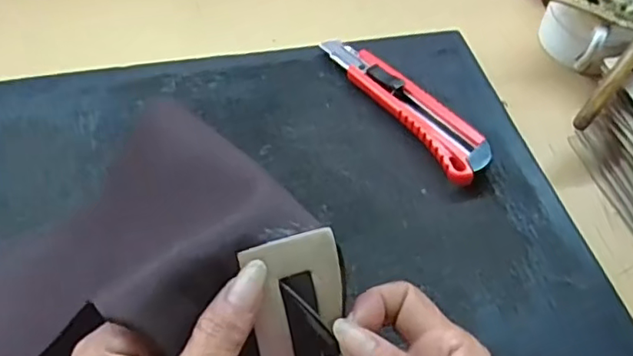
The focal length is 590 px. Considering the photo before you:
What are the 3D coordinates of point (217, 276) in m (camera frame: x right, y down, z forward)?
(-0.037, 0.037, 0.220)

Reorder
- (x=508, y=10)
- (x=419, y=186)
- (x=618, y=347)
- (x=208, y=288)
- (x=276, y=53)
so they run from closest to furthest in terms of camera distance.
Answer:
(x=208, y=288), (x=618, y=347), (x=419, y=186), (x=276, y=53), (x=508, y=10)

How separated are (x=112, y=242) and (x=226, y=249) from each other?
10.1cm

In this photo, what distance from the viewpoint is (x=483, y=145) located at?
1.311 ft

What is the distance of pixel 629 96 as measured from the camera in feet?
1.420

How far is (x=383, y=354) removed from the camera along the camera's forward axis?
22.2cm

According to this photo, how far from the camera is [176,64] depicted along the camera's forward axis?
450mm

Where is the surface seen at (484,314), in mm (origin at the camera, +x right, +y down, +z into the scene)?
(98, 80, 344)

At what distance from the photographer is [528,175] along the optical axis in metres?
0.408

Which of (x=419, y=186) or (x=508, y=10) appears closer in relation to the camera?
(x=419, y=186)

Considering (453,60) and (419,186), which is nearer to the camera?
(419,186)

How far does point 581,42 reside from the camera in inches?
19.39

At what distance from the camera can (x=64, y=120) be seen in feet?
1.342

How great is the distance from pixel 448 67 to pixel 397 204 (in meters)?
0.141

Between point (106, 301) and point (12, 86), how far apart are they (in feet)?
0.932

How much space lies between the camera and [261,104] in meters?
0.435

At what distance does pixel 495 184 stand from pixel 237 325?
247mm

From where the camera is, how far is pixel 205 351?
0.656ft

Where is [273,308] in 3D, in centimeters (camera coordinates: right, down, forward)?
(-1.7, 5.1, 23.1)

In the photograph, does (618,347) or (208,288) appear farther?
(618,347)

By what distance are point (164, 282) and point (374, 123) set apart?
248mm

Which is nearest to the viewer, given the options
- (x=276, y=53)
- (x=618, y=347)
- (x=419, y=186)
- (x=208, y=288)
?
(x=208, y=288)

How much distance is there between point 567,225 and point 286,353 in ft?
0.770
